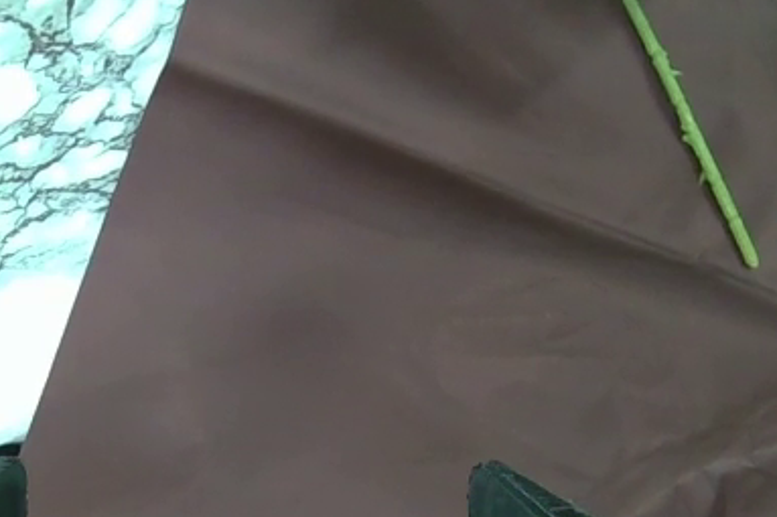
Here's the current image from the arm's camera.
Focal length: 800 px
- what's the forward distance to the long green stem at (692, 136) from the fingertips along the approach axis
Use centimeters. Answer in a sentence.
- Only counting the approach direction, the long green stem at (692, 136) is forward of the fingertip plane by 20.5 centimeters.
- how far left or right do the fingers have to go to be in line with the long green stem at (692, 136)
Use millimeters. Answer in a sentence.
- To be in line with the long green stem at (692, 136), the fingertips should slide 179 millimeters to the right.
